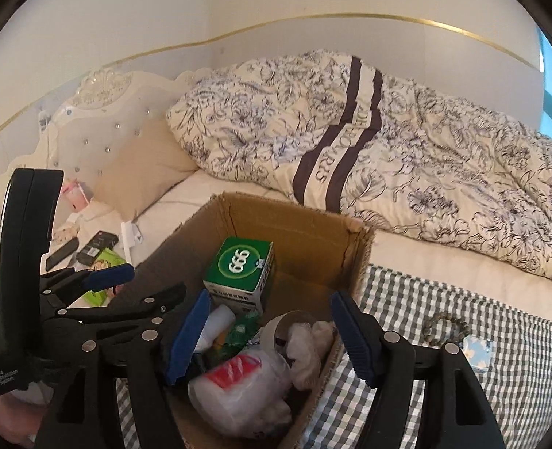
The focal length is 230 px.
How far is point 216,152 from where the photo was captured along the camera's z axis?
2.198ft

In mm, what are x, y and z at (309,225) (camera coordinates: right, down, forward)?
(43, 2, 287)

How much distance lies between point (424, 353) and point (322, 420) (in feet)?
0.754

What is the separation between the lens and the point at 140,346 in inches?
2.50

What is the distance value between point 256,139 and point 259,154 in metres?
0.132

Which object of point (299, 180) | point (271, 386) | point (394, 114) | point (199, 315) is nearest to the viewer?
point (199, 315)

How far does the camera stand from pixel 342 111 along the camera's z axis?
612 millimetres

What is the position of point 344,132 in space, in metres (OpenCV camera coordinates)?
(0.198, -0.266, 0.593)

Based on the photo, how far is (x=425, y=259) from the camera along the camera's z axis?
0.363m

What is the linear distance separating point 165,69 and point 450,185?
147.9 centimetres

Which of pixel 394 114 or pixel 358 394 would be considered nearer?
pixel 358 394

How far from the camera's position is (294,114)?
26.34 inches

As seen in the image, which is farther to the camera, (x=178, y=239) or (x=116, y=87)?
(x=116, y=87)

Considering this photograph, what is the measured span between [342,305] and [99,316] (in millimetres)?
134

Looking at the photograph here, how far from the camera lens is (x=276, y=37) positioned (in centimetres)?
95.9

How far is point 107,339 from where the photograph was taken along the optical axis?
0.246 feet

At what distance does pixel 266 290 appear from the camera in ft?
1.056

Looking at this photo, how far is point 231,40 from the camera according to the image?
107.7 cm

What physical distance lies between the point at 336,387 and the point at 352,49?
1.270m

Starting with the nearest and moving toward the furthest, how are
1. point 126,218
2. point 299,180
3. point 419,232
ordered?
1. point 419,232
2. point 299,180
3. point 126,218

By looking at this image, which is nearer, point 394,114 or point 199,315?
point 199,315

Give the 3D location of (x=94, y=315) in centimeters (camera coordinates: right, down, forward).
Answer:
(-10.5, 5.1, 9.0)

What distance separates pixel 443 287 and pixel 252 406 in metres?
0.352
